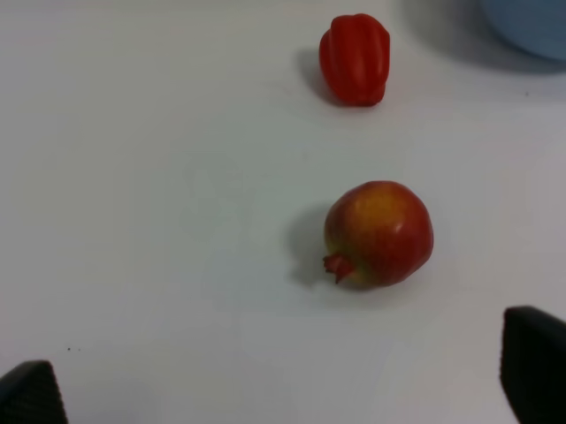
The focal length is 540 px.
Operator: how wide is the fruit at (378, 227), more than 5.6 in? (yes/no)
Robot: no
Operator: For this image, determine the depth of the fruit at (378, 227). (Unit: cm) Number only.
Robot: 37
